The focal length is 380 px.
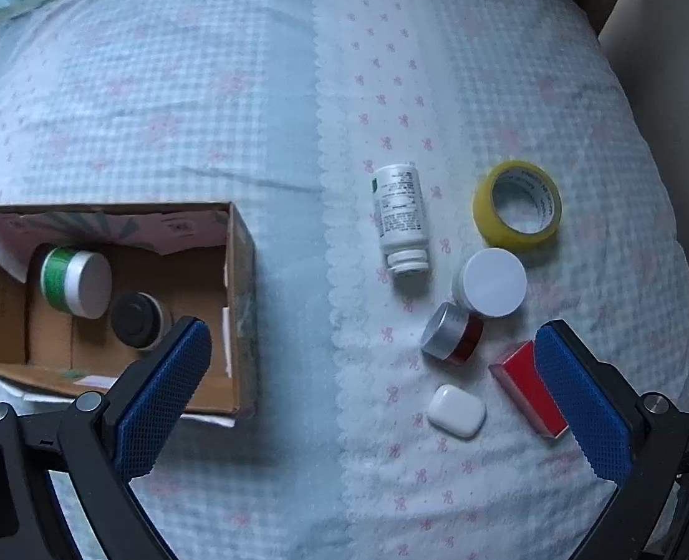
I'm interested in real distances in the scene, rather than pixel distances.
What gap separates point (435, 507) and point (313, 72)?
0.490 m

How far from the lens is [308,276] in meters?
0.366

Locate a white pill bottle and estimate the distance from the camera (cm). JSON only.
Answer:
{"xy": [402, 217], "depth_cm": 33.6}

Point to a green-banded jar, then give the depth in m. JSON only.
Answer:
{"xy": [74, 280], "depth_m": 0.289}

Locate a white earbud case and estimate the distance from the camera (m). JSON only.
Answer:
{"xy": [457, 410], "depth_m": 0.333}

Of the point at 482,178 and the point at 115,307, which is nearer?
the point at 115,307

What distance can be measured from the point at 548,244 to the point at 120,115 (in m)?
0.527

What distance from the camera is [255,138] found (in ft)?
1.262

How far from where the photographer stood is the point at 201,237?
33.3 centimetres

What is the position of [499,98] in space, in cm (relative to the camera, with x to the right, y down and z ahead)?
(19.1, -21.9, 40.7)

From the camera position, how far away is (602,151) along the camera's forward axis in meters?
0.398

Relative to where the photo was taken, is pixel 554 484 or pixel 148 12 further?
pixel 148 12

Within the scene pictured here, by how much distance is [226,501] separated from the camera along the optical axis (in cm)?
31.6

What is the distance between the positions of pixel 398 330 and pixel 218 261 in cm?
18.3

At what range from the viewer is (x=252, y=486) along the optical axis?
1.056 ft

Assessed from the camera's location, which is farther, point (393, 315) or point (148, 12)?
point (148, 12)

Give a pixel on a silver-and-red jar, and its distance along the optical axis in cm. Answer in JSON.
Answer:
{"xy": [451, 332], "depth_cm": 31.9}

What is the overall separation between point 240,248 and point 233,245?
0.025 metres

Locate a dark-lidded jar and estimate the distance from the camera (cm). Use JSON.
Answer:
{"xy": [136, 317], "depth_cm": 30.5}

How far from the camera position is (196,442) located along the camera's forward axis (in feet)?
1.076

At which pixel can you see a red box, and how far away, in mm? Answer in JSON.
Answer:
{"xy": [526, 389], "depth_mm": 315}

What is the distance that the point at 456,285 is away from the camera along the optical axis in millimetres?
351

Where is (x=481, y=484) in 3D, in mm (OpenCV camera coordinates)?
(127, 208, 323)
